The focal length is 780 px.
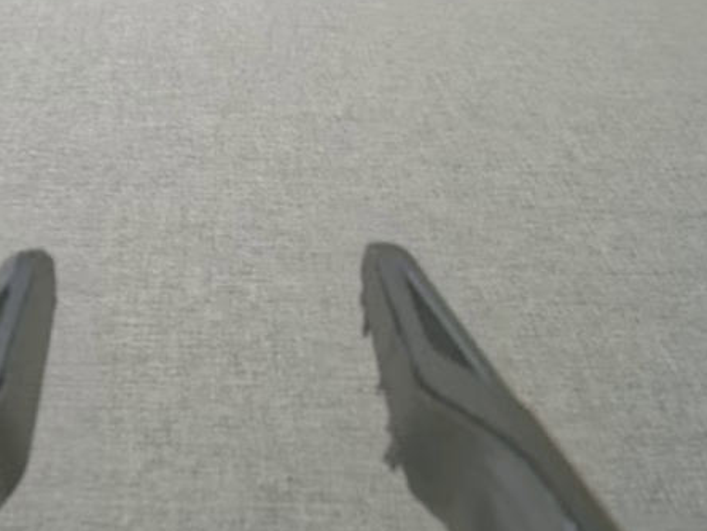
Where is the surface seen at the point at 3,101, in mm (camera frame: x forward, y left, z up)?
(239, 114, 54)

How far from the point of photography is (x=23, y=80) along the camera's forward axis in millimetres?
251

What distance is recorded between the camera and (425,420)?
0.085 m

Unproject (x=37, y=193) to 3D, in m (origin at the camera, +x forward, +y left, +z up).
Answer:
(0.207, 0.088, 0.020)

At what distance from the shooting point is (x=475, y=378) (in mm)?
86

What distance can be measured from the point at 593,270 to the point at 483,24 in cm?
14.5

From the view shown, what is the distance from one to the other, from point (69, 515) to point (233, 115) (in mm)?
139

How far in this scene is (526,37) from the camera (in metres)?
0.314

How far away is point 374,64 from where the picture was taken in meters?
0.280

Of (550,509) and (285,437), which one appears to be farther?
(285,437)

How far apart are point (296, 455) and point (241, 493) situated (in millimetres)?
14

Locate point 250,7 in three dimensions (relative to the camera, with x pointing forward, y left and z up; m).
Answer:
(0.312, 0.042, 0.106)

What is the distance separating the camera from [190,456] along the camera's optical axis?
160 millimetres

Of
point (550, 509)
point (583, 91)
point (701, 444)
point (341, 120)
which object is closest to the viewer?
point (550, 509)

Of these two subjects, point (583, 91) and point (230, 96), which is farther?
point (583, 91)

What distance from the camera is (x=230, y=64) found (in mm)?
270

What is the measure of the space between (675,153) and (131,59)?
0.181 m

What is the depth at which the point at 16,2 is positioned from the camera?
30.1cm

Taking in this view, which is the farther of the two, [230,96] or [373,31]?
[373,31]

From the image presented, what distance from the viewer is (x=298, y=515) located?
0.513ft

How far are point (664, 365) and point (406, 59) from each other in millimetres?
142

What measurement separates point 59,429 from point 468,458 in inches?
4.24

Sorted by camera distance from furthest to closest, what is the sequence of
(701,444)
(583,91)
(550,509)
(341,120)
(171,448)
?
(583,91), (341,120), (701,444), (171,448), (550,509)
